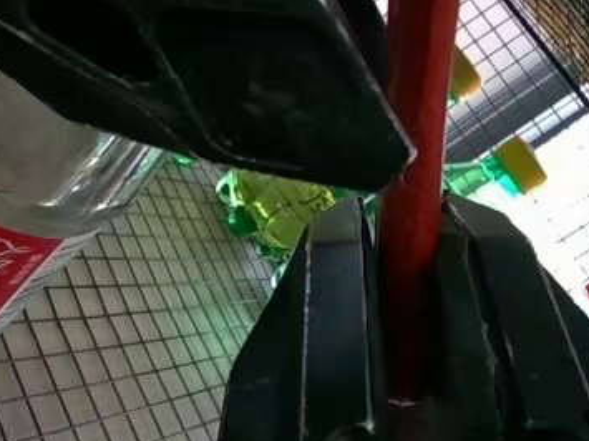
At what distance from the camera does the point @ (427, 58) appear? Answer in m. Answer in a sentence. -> The camera's distance to the point @ (427, 58) comes out to 0.070 meters.
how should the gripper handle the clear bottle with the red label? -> Grip it gently around the body, since thin clear bottles like that can crush or slip.
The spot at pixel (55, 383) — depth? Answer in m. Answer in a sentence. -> As far as I can tell, the spot at pixel (55, 383) is 0.214 meters from the camera.
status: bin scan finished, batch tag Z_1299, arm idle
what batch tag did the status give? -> The batch tag is Z_1299.
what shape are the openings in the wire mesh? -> They're roughly square, forming a regular grid.
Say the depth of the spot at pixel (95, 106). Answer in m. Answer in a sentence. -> Measured from the camera, the spot at pixel (95, 106) is 0.064 meters away.
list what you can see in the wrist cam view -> Black gripper fingers, a red rod-like object, a clear bottle with a red label, green bottles with yellow caps, and a wire mesh.
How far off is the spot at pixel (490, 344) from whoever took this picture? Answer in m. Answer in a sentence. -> The spot at pixel (490, 344) lies at roughly 0.066 meters from the camera.
